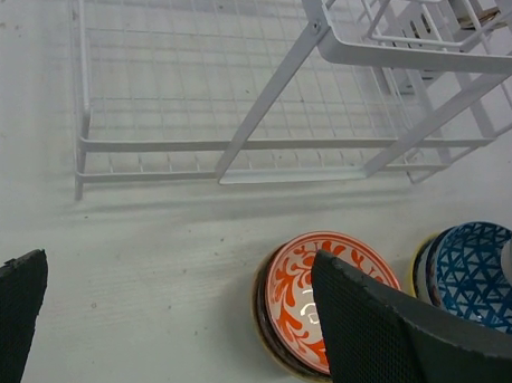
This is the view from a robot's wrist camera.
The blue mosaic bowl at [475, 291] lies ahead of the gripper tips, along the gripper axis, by 0.142 meters.
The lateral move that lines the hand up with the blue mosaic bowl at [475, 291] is 0.283 meters right.
